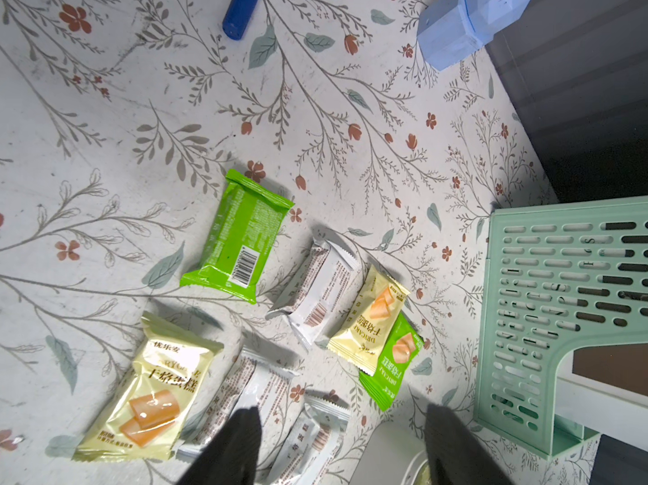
<question>If I wanted my jaws lined up with the spot at column 318, row 284, how far would I slide sideways? Answer in a sentence.</question>
<answer>Relative to the jaws, the side-to-side position of the spot at column 318, row 284 is 1.6 centimeters to the left.</answer>
<question>Teleop check — nudging the hand 11 centimeters forward, would it still be short of the spot at column 318, row 284? Answer yes or no.</question>
<answer>yes</answer>
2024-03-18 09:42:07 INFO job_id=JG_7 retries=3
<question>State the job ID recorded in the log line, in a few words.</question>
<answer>JG_7</answer>
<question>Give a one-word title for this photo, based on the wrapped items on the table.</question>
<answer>Snacks</answer>
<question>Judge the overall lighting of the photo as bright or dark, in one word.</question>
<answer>Bright</answer>
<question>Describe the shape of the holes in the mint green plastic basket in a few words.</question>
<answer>Elongated slots with rounded ends</answer>
